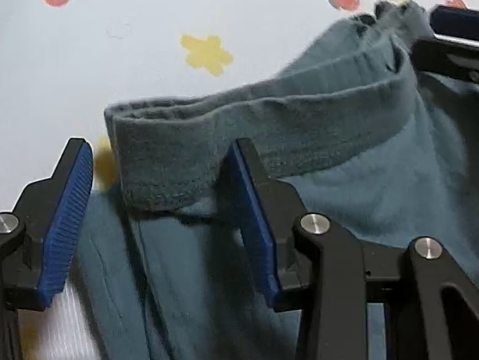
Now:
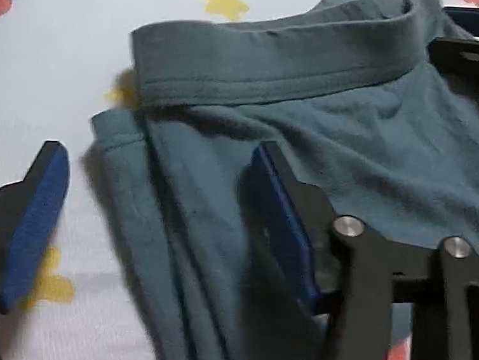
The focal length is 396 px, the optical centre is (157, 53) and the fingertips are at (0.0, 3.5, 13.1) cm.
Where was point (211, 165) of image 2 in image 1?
[191, 260]
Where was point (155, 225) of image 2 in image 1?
[132, 317]
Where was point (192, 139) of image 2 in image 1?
[173, 236]
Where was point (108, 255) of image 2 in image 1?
[85, 339]
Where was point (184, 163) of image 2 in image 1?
[164, 265]
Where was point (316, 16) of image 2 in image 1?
[308, 79]
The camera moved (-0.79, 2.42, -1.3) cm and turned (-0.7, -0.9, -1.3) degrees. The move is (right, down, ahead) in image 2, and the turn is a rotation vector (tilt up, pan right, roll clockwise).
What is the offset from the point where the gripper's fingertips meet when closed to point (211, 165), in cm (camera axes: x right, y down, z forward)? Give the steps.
Match in image 1: (191, 260)
Lens distortion: too large to triangulate
Estimated depth ≈ 12.3 cm
Right of the camera = (x - centre x) · depth / focal length = (211 - 157) · 12.3 / 396 = 1.7 cm
Down from the camera = (y - centre y) · depth / focal length = (165 - 53) · 12.3 / 396 = 3.5 cm
Offset = (right, down, depth) - fingertips = (1.7, 3.5, 12.3) - (0.0, 3.5, 13.1) = (1.7, 0.0, -0.8) cm
If I closed now, would that point be between the fingertips? yes
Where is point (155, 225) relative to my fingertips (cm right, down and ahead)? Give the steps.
Match in image 1: (132, 317)
Lens distortion: too large to triangulate
Estimated depth ≈ 11.5 cm
Right of the camera ≈ -0.1 cm
Down from the camera ≈ 5.3 cm
Offset = (right, down, depth) - fingertips = (-0.1, 5.3, 11.5) - (0.0, 3.5, 13.1) = (-0.1, 1.8, -1.6) cm
If I closed now, would that point be between the fingertips? maybe
